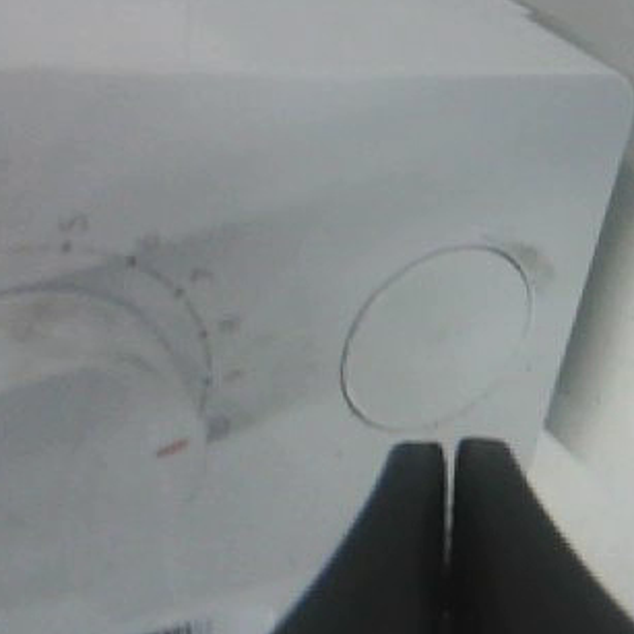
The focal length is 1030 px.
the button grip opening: 3.5 centimeters
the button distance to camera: 16.4 centimeters
